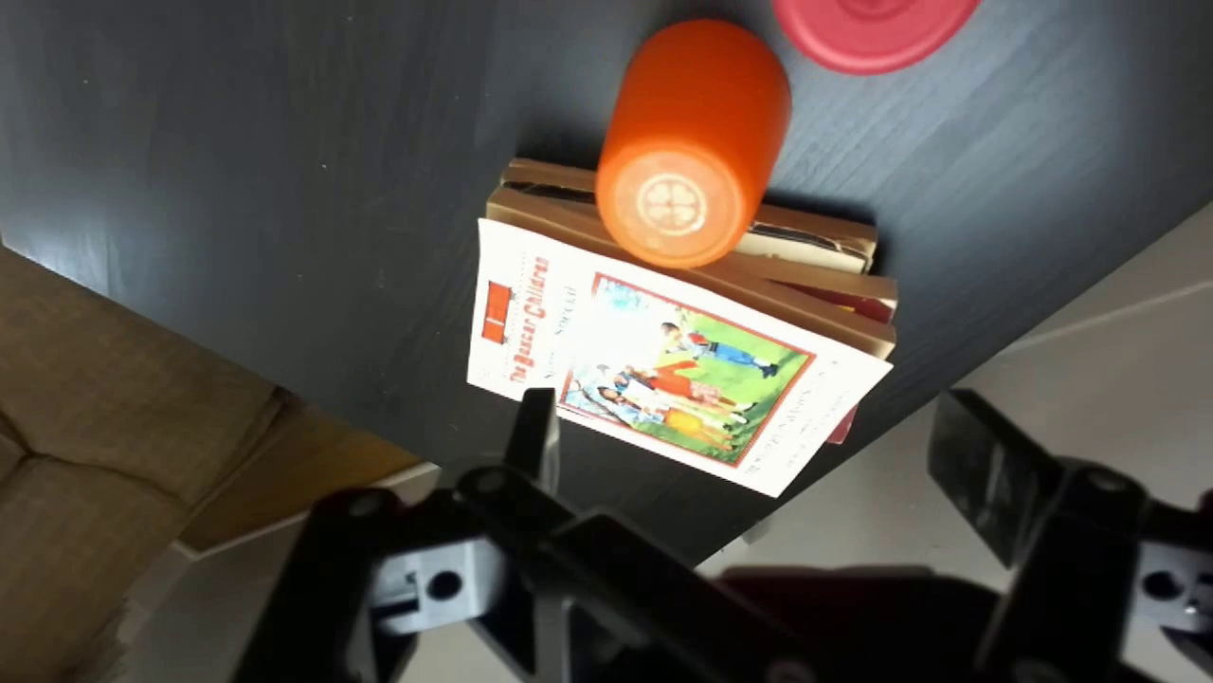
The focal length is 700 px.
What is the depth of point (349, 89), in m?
0.340
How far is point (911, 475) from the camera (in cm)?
65.5
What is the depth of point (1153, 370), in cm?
60.7
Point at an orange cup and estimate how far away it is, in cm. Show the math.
Pixel: (701, 117)
Edge pixels: (612, 117), (771, 170)
Apparent span = sqrt((771 - 612)^2 + (170 - 117)^2) = 168 px
Actual span ≈ 6.1 cm
Depth = focal length * actual span / apparent span = 700 * 6.1 / 168 = 25.4 cm
